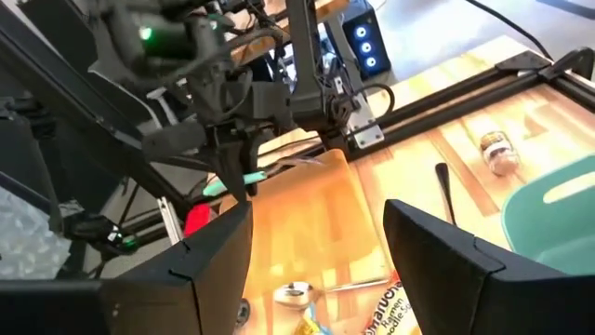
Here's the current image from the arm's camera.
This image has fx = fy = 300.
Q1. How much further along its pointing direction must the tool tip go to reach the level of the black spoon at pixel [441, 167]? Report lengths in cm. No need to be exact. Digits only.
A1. 36

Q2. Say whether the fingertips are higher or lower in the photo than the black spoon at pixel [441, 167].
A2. lower

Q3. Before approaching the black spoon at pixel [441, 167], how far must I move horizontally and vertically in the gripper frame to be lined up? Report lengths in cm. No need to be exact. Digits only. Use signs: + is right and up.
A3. (23, -12)

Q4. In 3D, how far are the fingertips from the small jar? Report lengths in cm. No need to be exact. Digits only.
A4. 42

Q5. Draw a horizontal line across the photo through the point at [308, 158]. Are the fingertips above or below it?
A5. below

